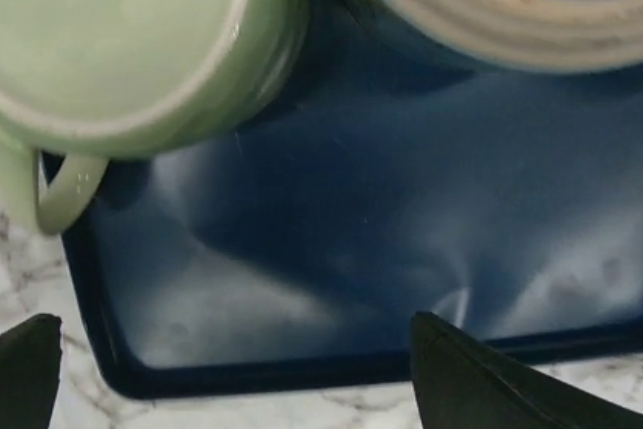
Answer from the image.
Quick check: fingertips to the mug at (122, 17), along the approach axis, how far? Reply in plain English. The mug at (122, 17) is 3.4 centimeters ahead.
Does reaching the mug at (122, 17) mean moving the hand left or right? Reply in plain English. Hmm, left.
The blue tray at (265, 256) closer than 20 centimeters to the fingertips? True or false? True.
